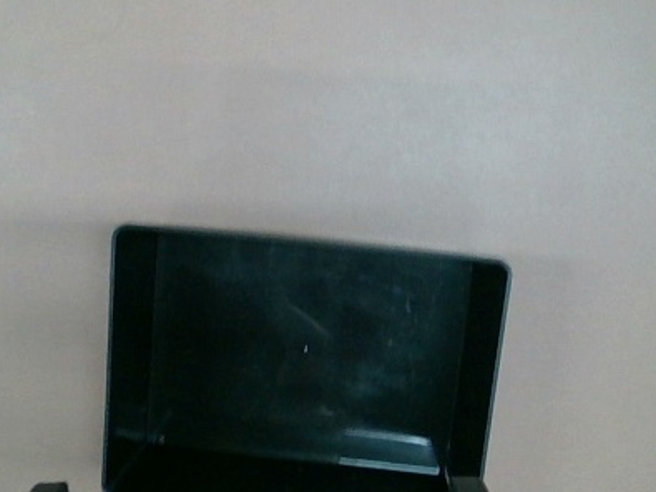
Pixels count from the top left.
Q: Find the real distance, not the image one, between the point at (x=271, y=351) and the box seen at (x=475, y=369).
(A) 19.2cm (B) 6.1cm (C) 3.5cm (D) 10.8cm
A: (A) 19.2cm
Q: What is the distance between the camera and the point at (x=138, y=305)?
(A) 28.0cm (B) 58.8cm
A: (B) 58.8cm
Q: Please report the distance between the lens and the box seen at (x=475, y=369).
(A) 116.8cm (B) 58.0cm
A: (B) 58.0cm
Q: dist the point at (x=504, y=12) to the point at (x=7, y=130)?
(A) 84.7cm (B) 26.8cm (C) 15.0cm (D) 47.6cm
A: (D) 47.6cm
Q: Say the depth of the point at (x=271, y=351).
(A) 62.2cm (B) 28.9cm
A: (A) 62.2cm
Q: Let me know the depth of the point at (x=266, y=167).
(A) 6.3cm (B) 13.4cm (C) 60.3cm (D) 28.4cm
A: (C) 60.3cm
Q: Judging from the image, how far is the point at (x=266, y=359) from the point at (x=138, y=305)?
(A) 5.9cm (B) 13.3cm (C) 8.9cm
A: (B) 13.3cm
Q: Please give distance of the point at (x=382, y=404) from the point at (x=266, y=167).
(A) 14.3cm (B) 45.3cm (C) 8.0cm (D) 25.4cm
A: (D) 25.4cm
